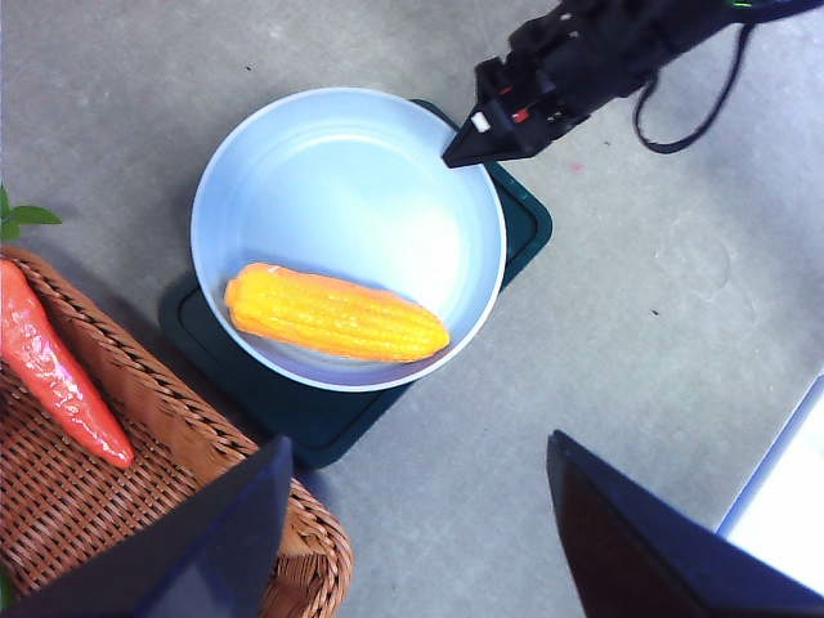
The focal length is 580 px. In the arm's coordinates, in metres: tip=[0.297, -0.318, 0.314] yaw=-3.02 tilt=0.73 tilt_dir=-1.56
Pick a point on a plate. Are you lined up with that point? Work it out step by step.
Plate: pixel (375, 155)
Going straight down, the gripper lands at: (383, 506)
Offset right in the image ≈ -0.011 m
Offset up in the image ≈ 0.249 m
Image right, in the arm's axes = (cos(yaw), sin(yaw)) = (cos(-3.02), sin(-3.02)) = (-0.993, -0.121)
Image up, in the arm's axes = (-sin(yaw), cos(yaw)) = (0.121, -0.993)
Move = offset right × image right + offset up × image up = -0.011 × (-0.993, -0.121) + 0.249 × (0.121, -0.993) = (0.041, -0.246) m
Target = tip + move = (0.297, -0.318) + (0.041, -0.246) = (0.338, -0.564) m
Distance to move = √(0.041² + (-0.246)²) = 0.249 m
Lined up (within 0.02 m)? 0.249 ≥ 0.02, so no
